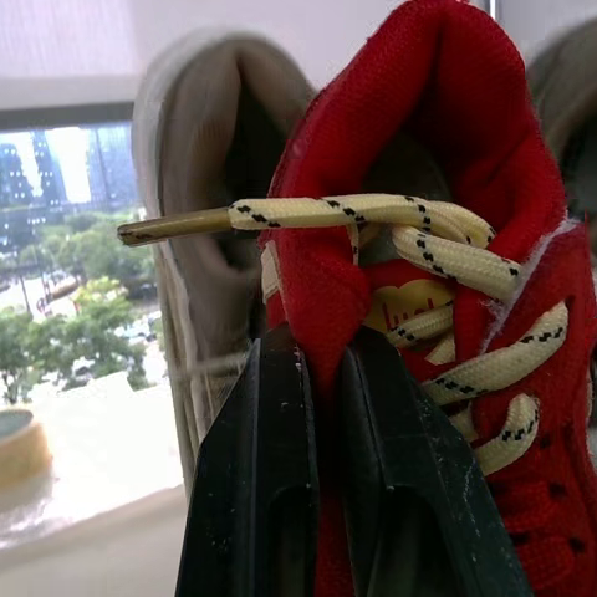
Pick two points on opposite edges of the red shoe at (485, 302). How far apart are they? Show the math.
True span: about 5.5 cm
Edge pixels: (292, 330), (593, 287)
Span in pixels = sqrt((593 - 292)^2 + (330 - 287)^2) = 304 px
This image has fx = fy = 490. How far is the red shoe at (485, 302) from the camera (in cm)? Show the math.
Depth = focal length * true span / span in pixels = 490 * 5.5 / 304 = 8.9 cm
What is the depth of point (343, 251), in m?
0.085
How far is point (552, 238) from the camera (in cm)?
8.4
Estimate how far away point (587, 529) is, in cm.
8.9
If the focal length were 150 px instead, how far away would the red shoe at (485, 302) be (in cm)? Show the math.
Depth = focal length * true span / span in pixels = 150 * 5.5 / 304 = 2.7 cm
